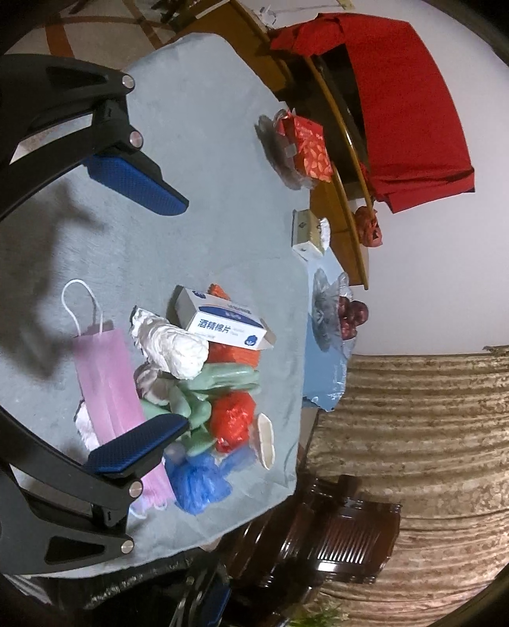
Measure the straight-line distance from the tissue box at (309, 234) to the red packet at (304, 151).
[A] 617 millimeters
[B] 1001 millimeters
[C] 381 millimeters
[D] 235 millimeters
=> [D]
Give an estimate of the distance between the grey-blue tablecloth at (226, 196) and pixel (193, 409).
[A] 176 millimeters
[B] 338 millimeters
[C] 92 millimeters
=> [B]
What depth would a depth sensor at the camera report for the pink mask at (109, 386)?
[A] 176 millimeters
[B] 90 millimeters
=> [A]
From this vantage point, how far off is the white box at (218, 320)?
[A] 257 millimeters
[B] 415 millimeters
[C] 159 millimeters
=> [A]
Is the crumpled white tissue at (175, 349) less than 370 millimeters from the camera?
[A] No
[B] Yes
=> [B]
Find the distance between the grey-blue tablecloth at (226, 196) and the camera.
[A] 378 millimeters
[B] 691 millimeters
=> [A]
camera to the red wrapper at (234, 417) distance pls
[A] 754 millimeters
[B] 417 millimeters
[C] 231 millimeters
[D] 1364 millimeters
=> [C]
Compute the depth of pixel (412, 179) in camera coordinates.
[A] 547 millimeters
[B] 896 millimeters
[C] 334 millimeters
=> [B]
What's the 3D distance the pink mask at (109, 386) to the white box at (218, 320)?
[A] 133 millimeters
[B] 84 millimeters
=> [A]
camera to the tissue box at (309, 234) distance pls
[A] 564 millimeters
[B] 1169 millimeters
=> [A]
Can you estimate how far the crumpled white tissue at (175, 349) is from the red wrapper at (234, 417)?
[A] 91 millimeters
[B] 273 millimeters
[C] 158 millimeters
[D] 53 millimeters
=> [A]
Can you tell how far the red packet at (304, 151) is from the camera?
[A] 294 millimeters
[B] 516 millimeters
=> [B]
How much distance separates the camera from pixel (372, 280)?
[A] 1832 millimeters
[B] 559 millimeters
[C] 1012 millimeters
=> [A]
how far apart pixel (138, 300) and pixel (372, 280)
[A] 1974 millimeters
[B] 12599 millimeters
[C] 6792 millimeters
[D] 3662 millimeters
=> [A]
